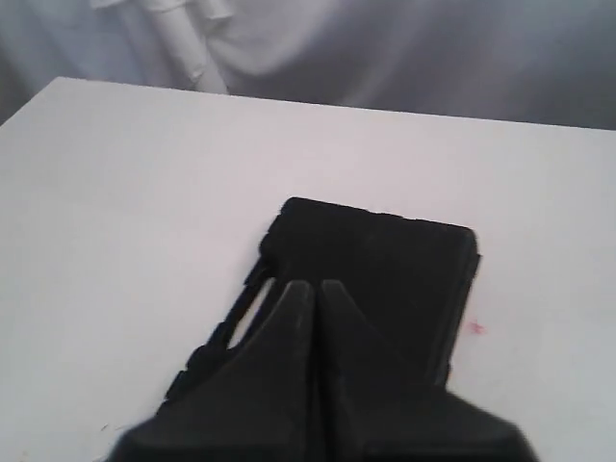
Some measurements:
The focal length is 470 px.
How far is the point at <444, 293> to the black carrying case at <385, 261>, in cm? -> They're about 6.1 cm apart.
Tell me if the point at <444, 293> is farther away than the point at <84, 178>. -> no
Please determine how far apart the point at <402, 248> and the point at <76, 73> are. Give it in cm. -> Just about 94.7 cm.
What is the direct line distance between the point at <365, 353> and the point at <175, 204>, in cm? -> Around 60.8 cm, point to point.
